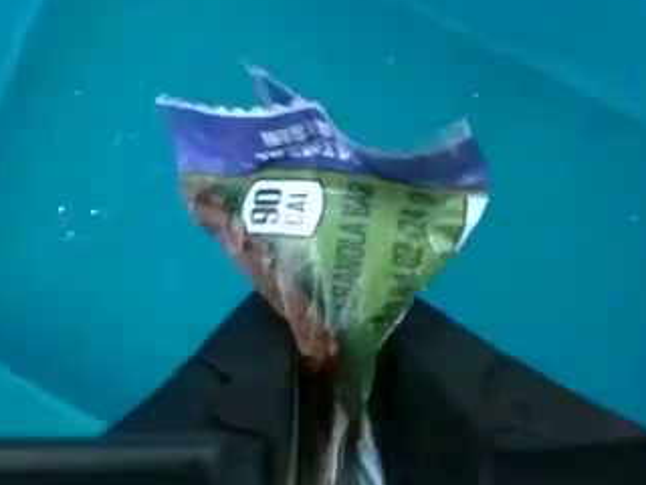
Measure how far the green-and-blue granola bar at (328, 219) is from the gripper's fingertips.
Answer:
around 33mm
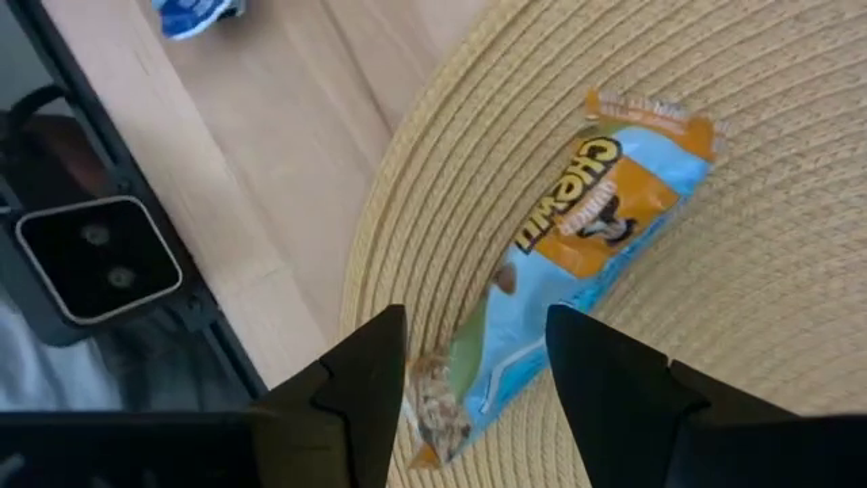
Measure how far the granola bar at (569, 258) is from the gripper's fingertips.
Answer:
around 30mm
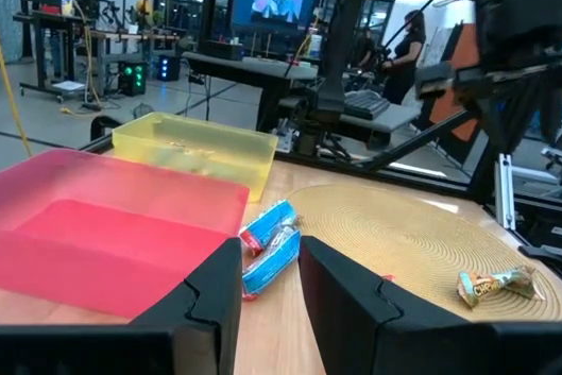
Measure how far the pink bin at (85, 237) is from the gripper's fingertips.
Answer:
around 333mm
